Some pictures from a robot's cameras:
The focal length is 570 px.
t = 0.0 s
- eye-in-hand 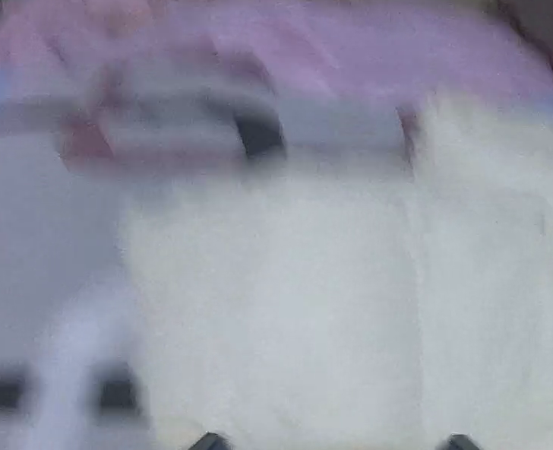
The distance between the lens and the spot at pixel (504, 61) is 65.1 cm.
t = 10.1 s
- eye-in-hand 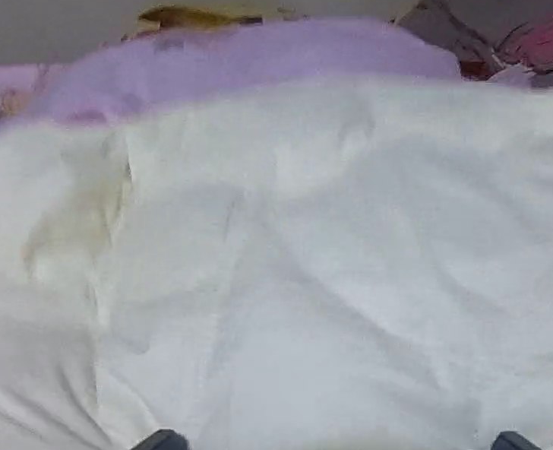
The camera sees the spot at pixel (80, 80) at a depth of 54.9 cm.
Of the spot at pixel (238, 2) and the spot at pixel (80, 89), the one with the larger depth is the spot at pixel (238, 2).
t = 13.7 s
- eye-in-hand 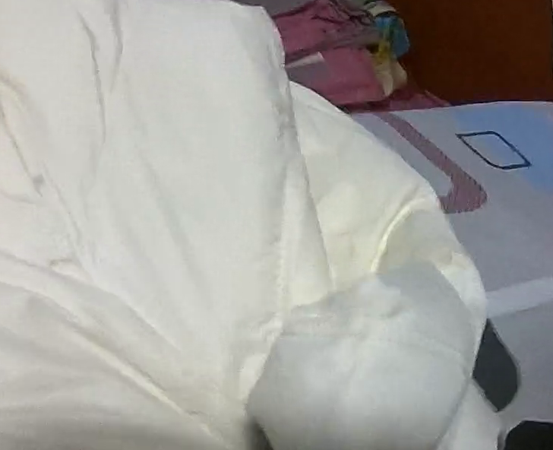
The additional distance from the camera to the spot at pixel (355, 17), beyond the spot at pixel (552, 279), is 84.6 cm.
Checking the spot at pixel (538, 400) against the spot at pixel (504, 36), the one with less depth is the spot at pixel (538, 400).
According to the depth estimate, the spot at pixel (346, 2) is 117.2 cm from the camera.
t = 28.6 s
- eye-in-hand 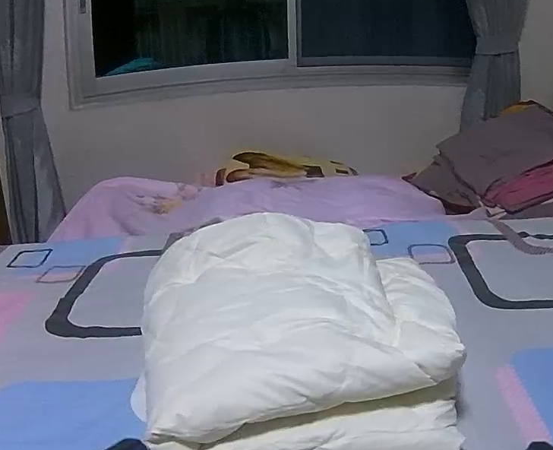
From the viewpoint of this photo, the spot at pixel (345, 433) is 34.5 cm away.
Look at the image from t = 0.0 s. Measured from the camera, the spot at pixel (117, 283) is 22.2 cm away.
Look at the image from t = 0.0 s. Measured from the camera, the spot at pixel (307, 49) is 43.9 cm away.
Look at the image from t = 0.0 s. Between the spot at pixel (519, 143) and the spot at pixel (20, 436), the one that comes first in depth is the spot at pixel (20, 436).
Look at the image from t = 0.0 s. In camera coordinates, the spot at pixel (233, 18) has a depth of 60.5 cm.
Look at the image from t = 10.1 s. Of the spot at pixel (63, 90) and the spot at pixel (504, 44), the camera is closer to the spot at pixel (63, 90).
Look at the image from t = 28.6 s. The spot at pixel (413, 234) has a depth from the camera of 74.4 cm.
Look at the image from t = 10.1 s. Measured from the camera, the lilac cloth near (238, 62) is 56.5 cm away.
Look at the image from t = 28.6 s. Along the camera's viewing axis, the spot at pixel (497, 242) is 72.3 cm out.
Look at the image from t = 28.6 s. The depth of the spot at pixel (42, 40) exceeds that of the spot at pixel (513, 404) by 147.3 cm.
